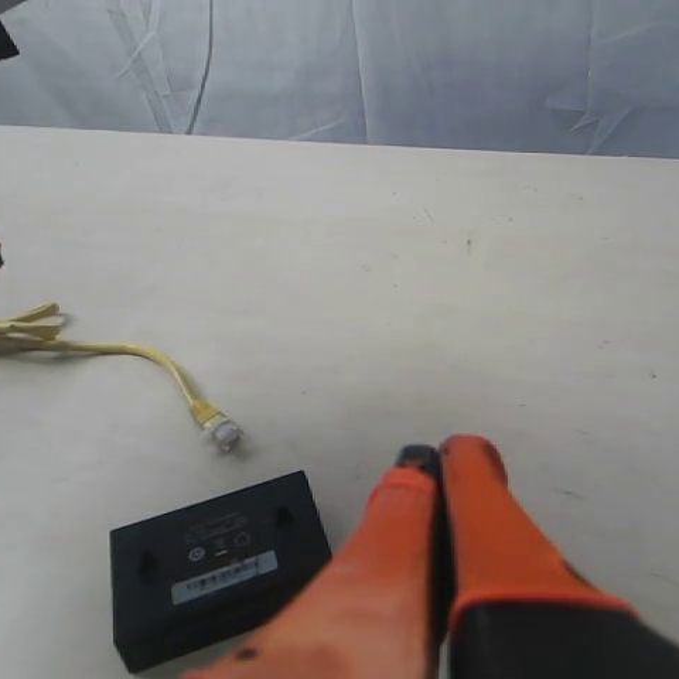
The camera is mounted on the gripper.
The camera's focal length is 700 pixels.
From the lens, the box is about 281 millimeters away.
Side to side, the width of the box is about 58 millimeters.
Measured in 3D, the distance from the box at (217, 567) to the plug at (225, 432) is 97 millimeters.
